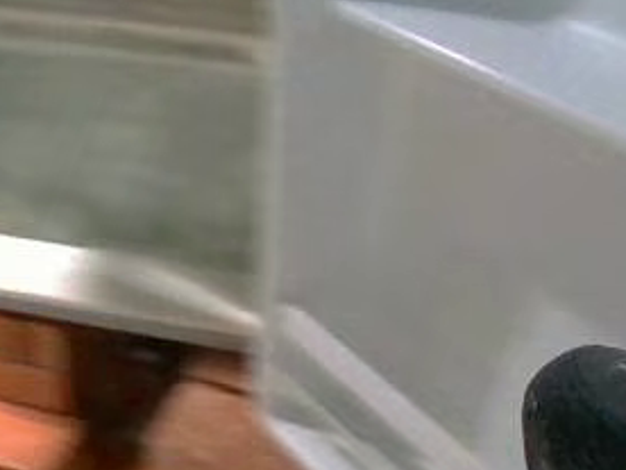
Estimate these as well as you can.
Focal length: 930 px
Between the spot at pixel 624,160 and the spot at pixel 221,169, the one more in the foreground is the spot at pixel 624,160.
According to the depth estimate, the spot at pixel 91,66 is 83.5 centimeters from the camera.
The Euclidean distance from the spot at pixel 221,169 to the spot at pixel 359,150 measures 35.3 centimeters.
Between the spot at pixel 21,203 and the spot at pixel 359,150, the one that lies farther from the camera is the spot at pixel 21,203.
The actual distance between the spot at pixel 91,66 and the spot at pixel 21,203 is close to 17.1 centimeters.
